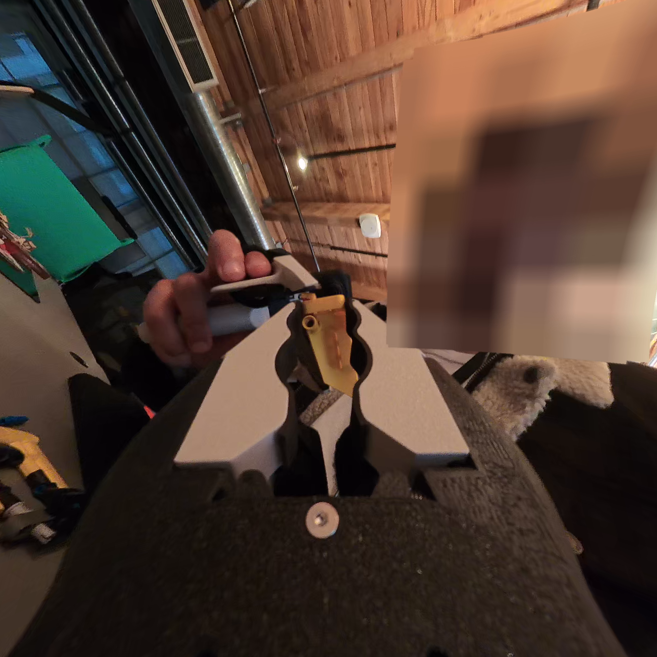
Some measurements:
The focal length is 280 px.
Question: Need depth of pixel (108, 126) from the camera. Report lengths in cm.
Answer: 477.3

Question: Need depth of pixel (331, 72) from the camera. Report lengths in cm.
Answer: 224.6

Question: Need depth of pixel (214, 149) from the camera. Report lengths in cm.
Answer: 321.3

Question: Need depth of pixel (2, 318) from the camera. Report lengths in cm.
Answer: 32.4

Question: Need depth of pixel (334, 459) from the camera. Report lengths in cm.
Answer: 28.7

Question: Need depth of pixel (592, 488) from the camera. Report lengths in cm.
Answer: 18.7

